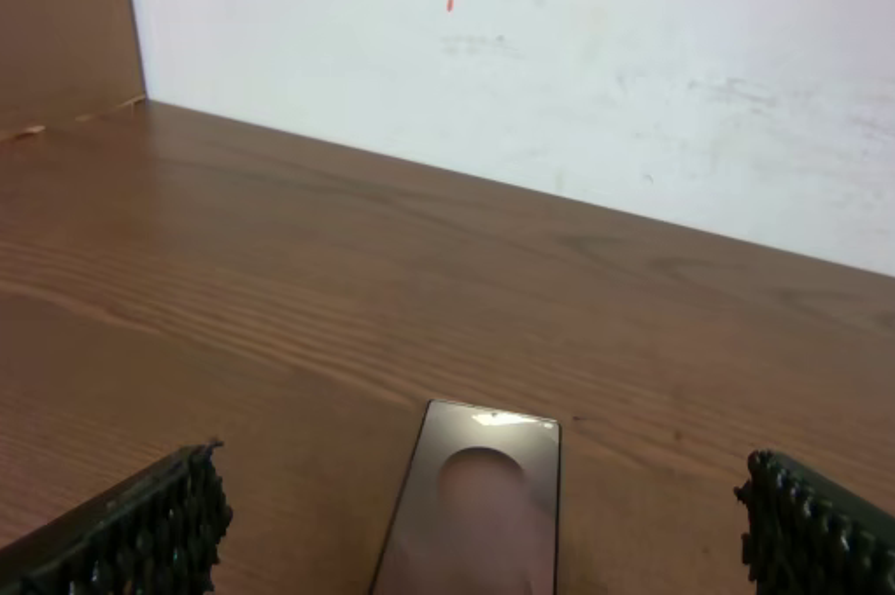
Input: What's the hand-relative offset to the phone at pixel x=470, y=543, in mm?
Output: Left 14mm, down 154mm and forward 113mm.
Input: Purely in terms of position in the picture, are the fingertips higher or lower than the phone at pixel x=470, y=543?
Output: Higher.
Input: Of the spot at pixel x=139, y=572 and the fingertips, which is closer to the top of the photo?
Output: The fingertips.
